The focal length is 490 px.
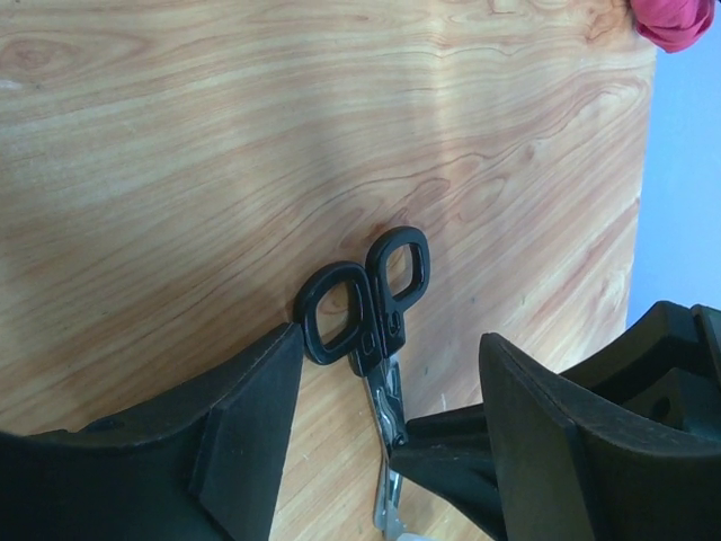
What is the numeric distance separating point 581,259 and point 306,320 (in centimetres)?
28.3

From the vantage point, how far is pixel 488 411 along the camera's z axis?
5.00 inches

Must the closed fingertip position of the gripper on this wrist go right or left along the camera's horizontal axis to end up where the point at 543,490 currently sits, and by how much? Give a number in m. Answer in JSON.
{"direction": "right", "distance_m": 0.023}

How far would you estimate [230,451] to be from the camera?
0.286 feet

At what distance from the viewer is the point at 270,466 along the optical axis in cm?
11.7

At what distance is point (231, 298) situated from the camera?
5.30 inches

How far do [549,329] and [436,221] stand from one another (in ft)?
0.60

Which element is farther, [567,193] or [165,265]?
[567,193]

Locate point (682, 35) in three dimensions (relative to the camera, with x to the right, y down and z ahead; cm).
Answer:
(22.5, -16.4, 32.5)

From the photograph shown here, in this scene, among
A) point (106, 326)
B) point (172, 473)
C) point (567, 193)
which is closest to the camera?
point (172, 473)

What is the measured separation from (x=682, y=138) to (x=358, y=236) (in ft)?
1.52

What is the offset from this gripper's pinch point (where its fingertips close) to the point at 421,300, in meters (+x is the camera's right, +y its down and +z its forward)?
(0.018, -0.007, 0.058)

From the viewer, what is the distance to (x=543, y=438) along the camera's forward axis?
8.2cm

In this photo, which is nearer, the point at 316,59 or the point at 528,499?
the point at 528,499

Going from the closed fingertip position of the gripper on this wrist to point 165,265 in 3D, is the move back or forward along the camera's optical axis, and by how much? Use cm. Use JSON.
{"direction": "back", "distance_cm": 3.0}

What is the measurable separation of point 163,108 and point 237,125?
0.063 feet

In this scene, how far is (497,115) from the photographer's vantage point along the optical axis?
0.22 m

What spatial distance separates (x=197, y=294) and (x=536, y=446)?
0.289 feet

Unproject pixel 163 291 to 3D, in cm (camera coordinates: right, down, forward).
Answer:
(-4.7, 0.5, 12.0)

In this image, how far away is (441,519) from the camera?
10.46 inches

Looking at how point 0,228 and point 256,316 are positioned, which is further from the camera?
point 256,316

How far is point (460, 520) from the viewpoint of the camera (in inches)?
11.29

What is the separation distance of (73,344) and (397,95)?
0.405 feet

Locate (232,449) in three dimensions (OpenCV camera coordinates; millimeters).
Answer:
(-23, 32, 89)

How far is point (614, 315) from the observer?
48.5cm

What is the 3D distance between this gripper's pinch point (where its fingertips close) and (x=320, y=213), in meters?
0.04

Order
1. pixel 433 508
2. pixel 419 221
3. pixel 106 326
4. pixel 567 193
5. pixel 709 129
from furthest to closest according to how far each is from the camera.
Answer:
pixel 709 129 > pixel 567 193 > pixel 433 508 > pixel 419 221 > pixel 106 326
